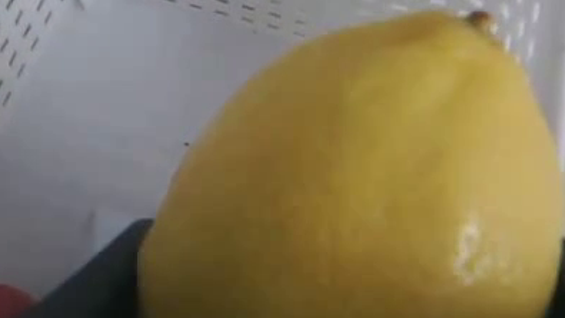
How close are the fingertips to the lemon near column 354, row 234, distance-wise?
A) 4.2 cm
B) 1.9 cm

A

